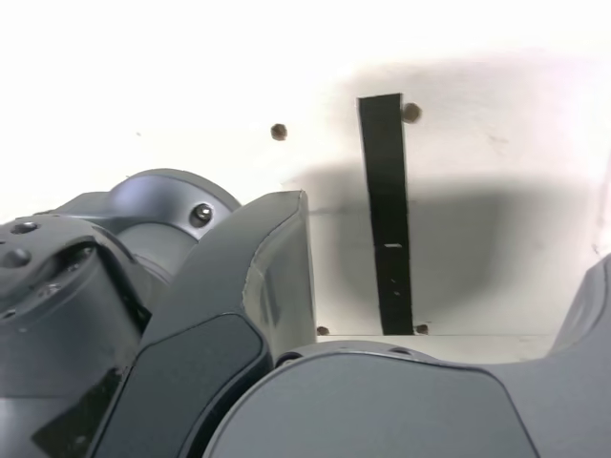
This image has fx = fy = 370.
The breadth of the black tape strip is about 1.9 centimetres.
